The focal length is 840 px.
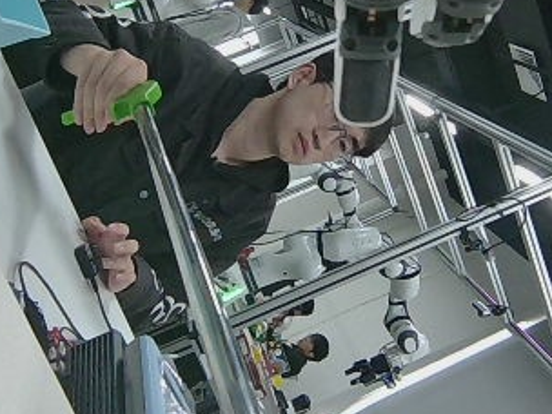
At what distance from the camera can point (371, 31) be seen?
0.687 ft

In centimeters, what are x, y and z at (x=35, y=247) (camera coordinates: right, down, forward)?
(-25.7, 4.3, 91.1)

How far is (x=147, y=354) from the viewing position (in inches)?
30.18

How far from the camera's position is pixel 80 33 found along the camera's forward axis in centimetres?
116.1

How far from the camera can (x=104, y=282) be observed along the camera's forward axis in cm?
114.3

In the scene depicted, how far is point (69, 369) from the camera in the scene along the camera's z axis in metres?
0.788

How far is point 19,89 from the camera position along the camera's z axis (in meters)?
1.140

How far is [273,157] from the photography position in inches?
54.56

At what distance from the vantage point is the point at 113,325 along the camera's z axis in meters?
1.138

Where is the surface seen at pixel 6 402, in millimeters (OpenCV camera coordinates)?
(-127, 91, 408)

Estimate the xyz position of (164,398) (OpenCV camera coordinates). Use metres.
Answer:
(-0.095, 0.162, 0.737)

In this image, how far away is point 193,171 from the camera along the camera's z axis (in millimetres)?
1399
